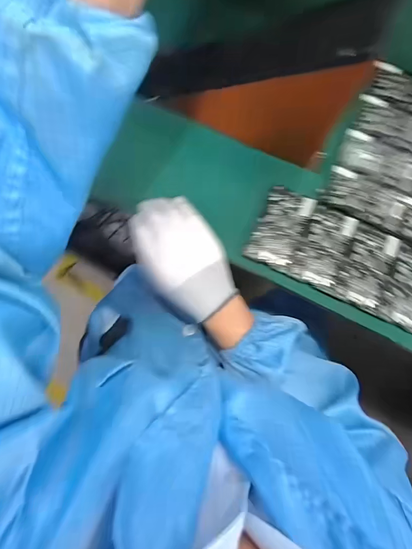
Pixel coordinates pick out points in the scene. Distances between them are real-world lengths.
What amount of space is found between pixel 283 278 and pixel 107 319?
30.5 centimetres

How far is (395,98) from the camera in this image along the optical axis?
15.55 inches

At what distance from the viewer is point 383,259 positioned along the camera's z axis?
36.5cm

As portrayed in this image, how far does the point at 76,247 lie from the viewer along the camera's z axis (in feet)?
3.680

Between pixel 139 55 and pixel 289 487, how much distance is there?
27.8 cm

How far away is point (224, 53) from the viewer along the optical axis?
487 mm

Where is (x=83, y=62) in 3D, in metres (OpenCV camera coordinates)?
(-0.058, -0.101, 0.144)

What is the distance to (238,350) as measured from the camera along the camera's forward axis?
1.206 ft

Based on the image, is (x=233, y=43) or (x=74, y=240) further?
(x=74, y=240)

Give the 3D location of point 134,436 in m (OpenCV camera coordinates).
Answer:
(-0.040, 0.092, 0.181)

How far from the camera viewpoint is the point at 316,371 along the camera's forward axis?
1.272 ft

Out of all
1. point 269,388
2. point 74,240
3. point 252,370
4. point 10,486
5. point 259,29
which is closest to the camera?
point 10,486

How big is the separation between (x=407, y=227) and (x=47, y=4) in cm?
40.6

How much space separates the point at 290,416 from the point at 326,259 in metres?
0.184

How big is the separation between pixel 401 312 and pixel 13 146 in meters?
0.405

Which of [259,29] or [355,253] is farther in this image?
[259,29]

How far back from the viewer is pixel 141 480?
0.529ft

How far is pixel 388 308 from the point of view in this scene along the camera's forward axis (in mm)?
357

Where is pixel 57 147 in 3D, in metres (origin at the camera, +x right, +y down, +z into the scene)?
(-0.083, -0.072, 0.173)

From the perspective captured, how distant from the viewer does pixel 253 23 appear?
46.8cm

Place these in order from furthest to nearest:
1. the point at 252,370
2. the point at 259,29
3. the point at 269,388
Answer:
the point at 259,29, the point at 252,370, the point at 269,388

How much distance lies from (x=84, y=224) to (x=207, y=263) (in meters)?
0.888
